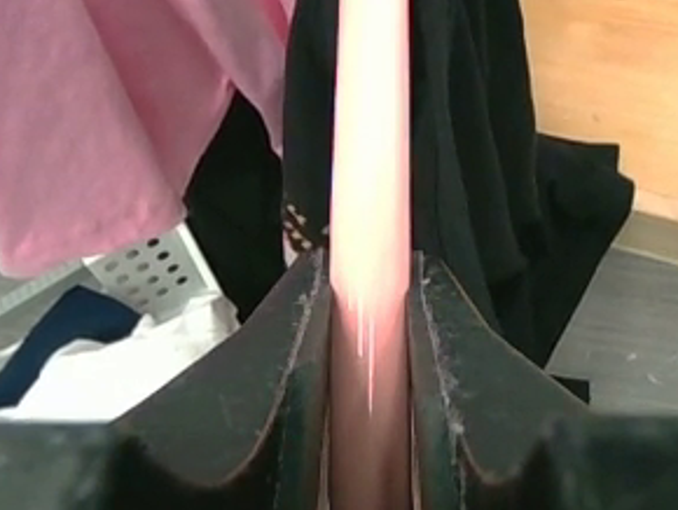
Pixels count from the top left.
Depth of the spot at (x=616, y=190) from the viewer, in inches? about 21.5 in
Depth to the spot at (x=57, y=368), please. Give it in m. about 0.470 m
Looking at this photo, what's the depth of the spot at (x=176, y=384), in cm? about 9.3 cm
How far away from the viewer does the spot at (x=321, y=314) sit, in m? about 0.117 m
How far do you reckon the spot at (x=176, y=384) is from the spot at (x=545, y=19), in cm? about 65.0 cm
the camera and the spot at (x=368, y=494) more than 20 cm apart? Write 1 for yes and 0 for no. 0
